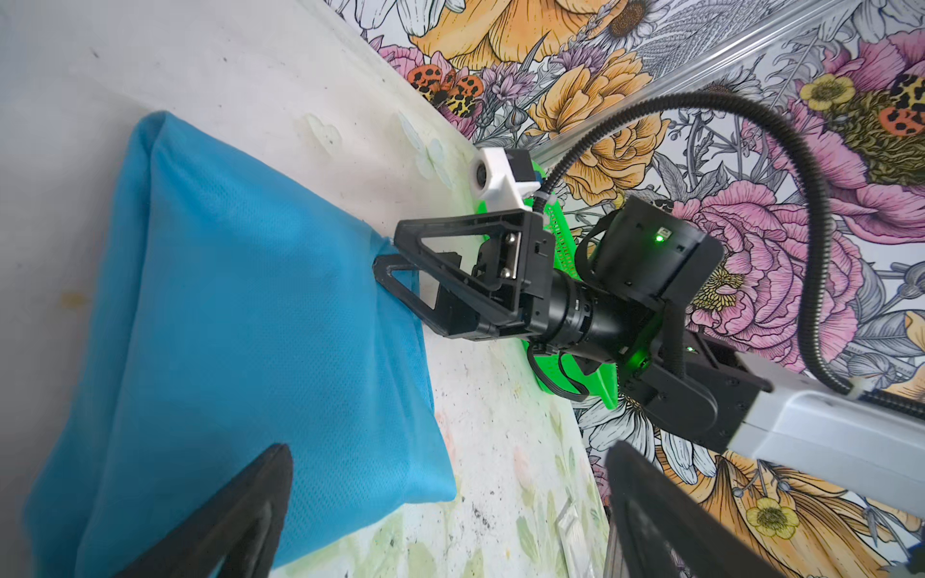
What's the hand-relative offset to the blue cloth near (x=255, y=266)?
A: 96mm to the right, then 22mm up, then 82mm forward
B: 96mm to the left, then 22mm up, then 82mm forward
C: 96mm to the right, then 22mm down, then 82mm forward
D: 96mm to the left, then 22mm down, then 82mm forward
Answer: B
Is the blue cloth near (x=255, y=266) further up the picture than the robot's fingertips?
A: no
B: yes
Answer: B
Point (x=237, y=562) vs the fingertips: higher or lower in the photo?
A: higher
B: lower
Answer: B
